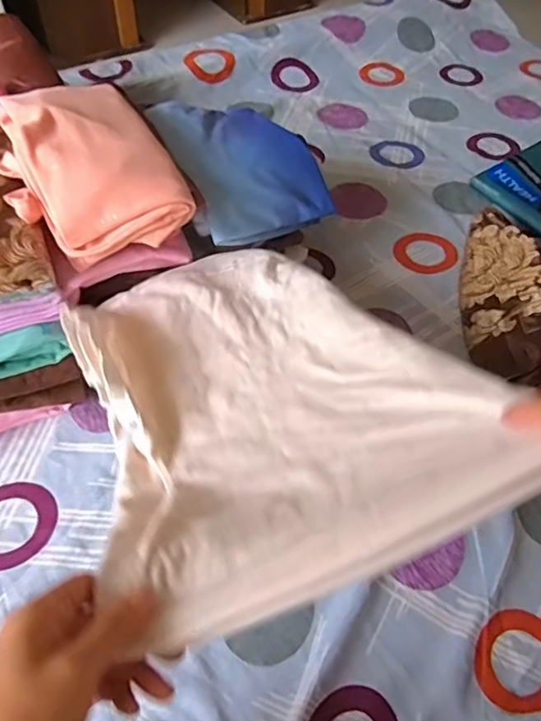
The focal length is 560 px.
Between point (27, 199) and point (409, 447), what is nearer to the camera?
point (409, 447)

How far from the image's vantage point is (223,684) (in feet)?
1.68

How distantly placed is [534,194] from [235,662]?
79.3cm

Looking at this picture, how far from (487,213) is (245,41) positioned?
59.9cm

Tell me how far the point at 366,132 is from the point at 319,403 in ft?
2.37

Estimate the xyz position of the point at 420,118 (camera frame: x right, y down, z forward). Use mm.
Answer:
(281, -451, 1028)

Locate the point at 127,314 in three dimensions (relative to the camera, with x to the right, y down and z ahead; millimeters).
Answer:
(-149, -48, 604)

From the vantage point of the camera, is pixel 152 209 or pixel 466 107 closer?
pixel 152 209

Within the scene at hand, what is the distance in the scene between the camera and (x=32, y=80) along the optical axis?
78.7cm

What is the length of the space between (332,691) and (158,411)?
11.60 inches

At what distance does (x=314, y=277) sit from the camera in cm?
61.6

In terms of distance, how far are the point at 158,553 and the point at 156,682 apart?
6.2cm

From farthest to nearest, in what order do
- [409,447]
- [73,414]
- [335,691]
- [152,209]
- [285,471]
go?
1. [73,414]
2. [152,209]
3. [335,691]
4. [285,471]
5. [409,447]

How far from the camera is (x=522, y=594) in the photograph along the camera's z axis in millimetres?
555

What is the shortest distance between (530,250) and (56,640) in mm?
727

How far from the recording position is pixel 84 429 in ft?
2.13

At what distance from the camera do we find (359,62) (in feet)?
3.73

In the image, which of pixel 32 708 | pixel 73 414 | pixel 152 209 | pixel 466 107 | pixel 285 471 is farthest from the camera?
pixel 466 107

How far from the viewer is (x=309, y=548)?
0.30 m

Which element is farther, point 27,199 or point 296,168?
point 296,168

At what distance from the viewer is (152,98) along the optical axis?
1.00m

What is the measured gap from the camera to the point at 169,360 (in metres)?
0.57

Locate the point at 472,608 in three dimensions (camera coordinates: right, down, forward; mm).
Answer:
(196, 240, 540)
